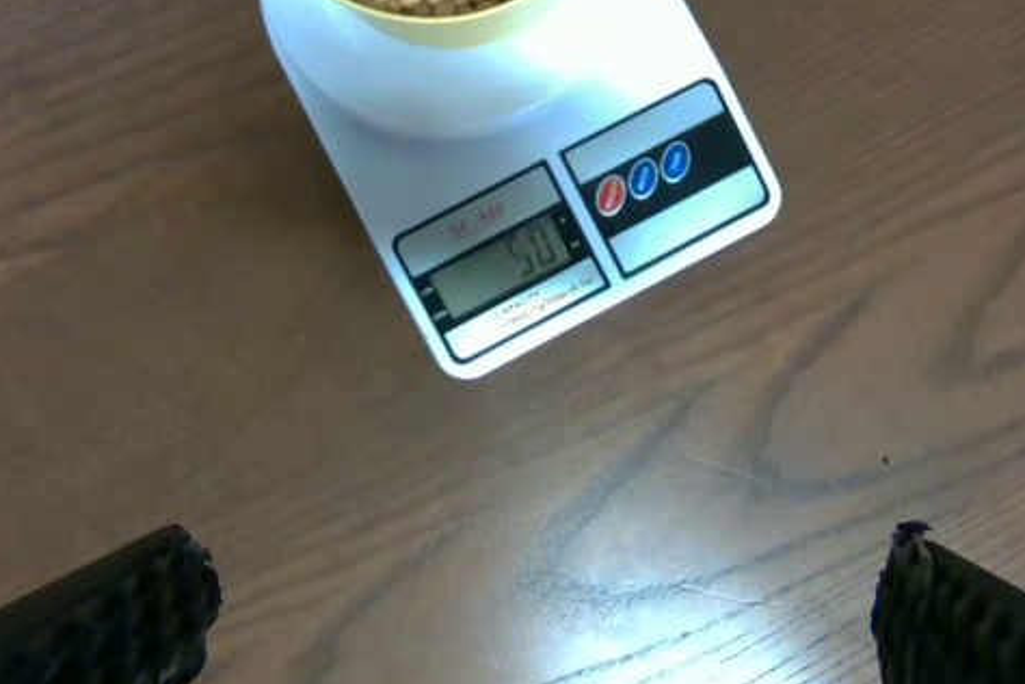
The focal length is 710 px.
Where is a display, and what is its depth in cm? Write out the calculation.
Pixel: (526, 254)
Endpoints: (442, 300), (560, 236)
Span in the image = sqrt((560 - 442)**2 + (300 - 236)**2) = 134 px
True span ~ 5.2 cm
Distance from the camera = focal length * true span / span in the image = 710 * 5.2 / 134 = 27.6 cm
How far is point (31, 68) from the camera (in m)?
0.294
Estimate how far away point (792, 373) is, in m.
0.288
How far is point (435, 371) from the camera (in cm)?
28.7
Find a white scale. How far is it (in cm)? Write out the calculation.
Pixel: (597, 180)
Endpoints: (338, 175), (681, 0)
Span in the image = sqrt((681 - 338)**2 + (175 - 0)**2) = 385 px
True span ~ 15.0 cm
Distance from the camera = focal length * true span / span in the image = 710 * 15.0 / 385 = 27.7 cm
